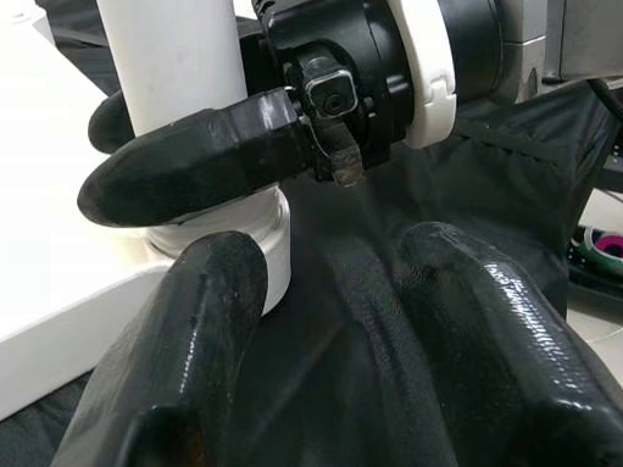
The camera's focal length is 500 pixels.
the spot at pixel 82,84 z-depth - 30.0 centimetres
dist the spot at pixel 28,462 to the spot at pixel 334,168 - 13.2 centimetres
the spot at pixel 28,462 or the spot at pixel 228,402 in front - The spot at pixel 228,402
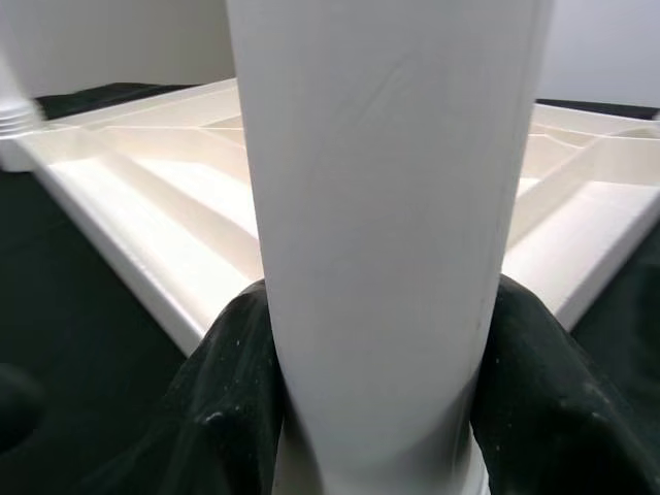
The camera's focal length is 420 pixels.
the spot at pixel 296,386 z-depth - 6.6 centimetres
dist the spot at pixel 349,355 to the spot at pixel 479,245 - 2.4 centimetres
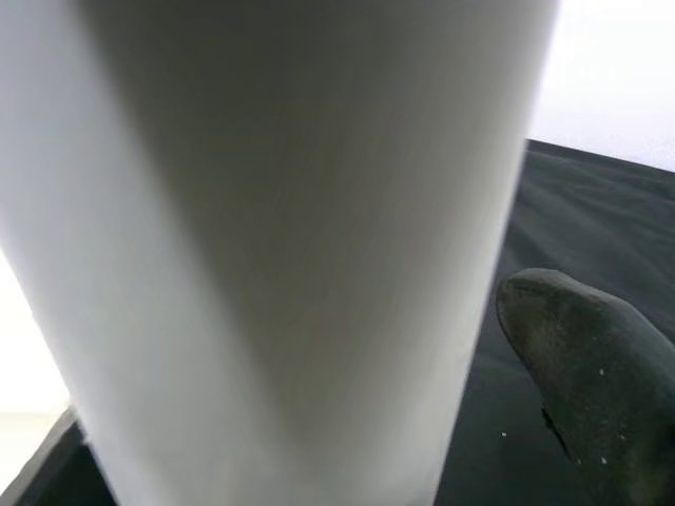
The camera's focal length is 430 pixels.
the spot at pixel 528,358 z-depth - 8.4 centimetres
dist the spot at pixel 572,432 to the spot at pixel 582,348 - 1.4 centimetres
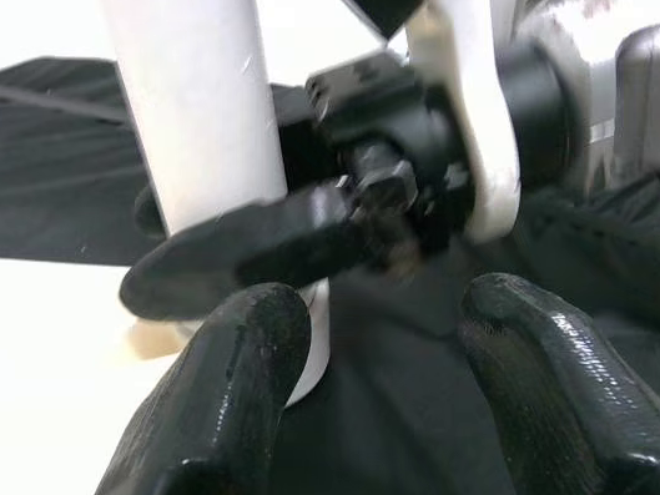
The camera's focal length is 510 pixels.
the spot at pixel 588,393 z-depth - 5.9 centimetres
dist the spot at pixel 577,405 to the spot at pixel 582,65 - 9.6 centimetres
